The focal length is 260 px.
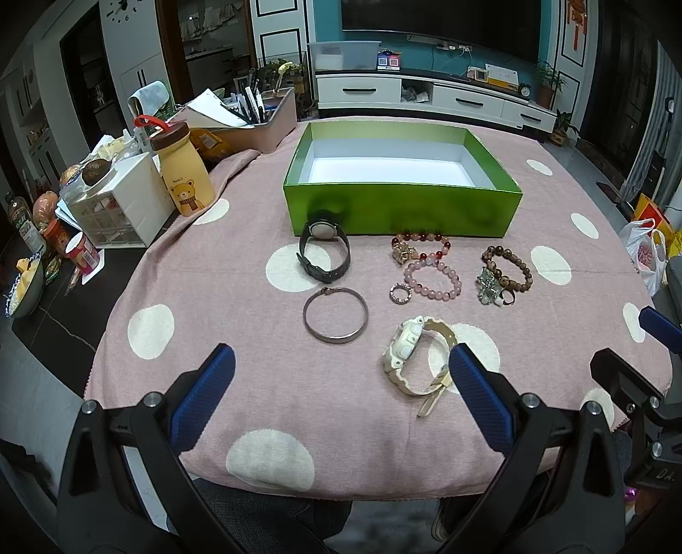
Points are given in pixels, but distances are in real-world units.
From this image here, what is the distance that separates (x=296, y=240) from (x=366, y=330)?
140mm

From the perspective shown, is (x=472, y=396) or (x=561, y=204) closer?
(x=472, y=396)

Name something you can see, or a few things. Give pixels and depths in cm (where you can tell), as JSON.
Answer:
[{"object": "red bead bracelet", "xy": [420, 245]}, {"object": "brown bead bracelet", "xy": [507, 266]}, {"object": "small ring", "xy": [400, 294]}, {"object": "yellow bear bottle", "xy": [183, 170], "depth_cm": 30.6}, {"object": "pink bead bracelet", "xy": [432, 279]}, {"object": "empty green box", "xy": [400, 209], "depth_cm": 27.4}]

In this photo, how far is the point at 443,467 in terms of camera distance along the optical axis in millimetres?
149

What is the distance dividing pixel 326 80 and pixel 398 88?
505mm

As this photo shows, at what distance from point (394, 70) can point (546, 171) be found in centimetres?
159.1

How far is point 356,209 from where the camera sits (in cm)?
27.7

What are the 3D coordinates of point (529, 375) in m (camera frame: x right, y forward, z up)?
(0.179, 0.186, -0.100)

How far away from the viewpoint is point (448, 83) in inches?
55.25

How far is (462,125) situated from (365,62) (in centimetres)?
136.8

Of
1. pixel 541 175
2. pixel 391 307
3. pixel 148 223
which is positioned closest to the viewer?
pixel 391 307

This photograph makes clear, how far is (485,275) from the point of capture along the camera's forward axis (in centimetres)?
25.3

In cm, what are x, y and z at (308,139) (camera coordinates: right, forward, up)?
(-5.1, 37.7, 20.8)

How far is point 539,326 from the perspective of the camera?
0.22m

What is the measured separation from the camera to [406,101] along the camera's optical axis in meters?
1.59

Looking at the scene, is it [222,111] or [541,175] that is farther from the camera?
[541,175]

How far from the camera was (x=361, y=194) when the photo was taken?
260 mm

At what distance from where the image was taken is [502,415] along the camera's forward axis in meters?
0.06
